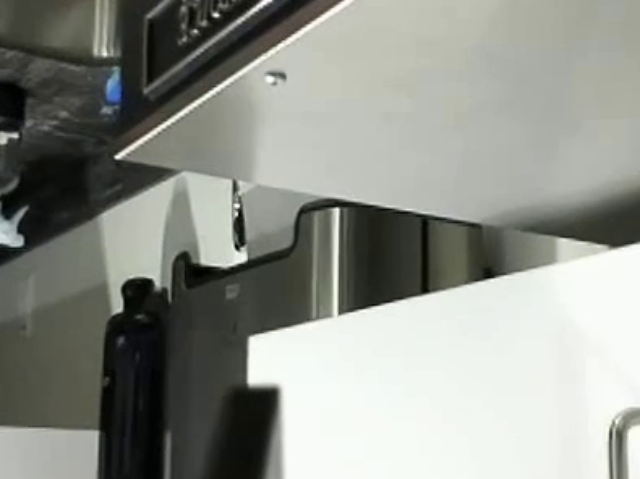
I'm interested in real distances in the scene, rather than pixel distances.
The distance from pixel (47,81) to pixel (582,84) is 113.6 cm.
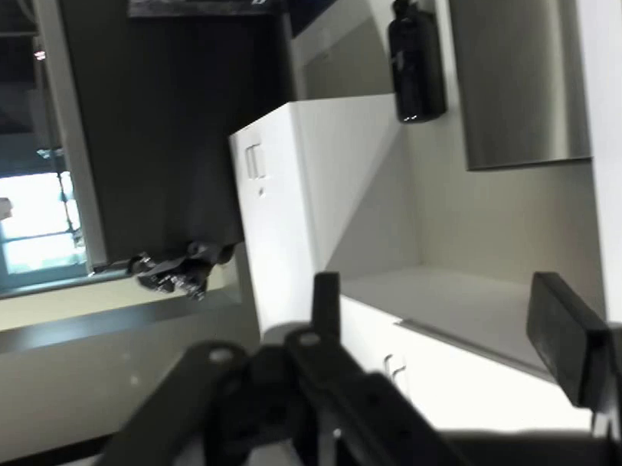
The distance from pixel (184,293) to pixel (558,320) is 214.0 cm.
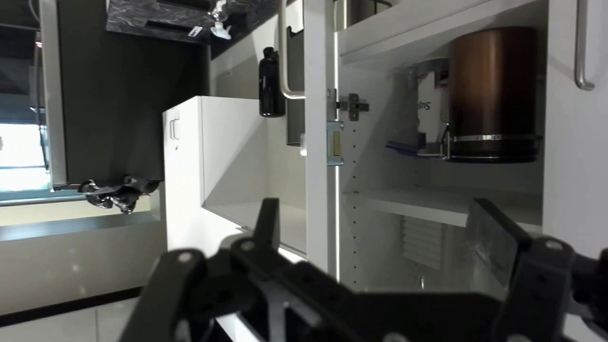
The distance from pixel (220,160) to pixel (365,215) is 96.7 cm.
